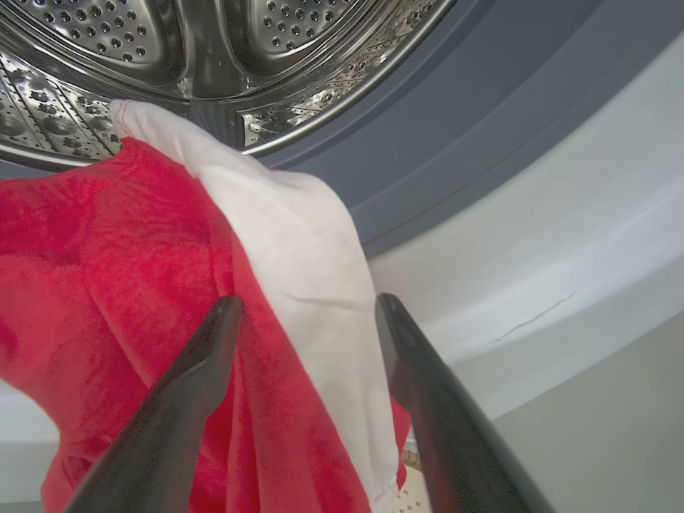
### Say whether the point at 223,72 is located less than 8.8 in from the camera that shot this.
No

### Between the point at 80,73 and the point at 624,126, how far is it?
Around 18.0 in

### From the camera's point of view, is the point at 457,444 more than 6 in away?
No

